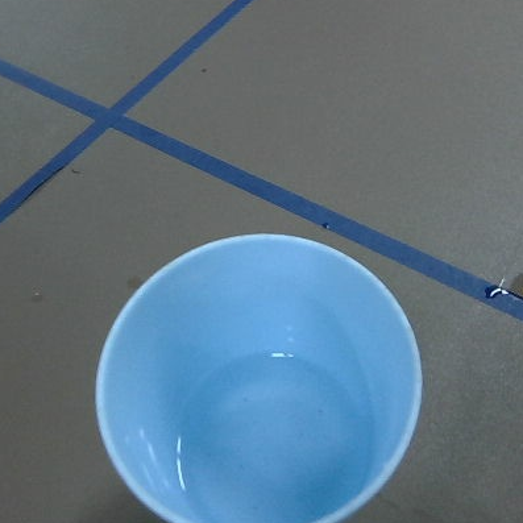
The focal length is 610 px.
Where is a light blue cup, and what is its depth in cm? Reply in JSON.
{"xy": [260, 381], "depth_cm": 21.2}
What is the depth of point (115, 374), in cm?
15.4
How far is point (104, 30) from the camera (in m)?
0.372
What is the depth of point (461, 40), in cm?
34.3
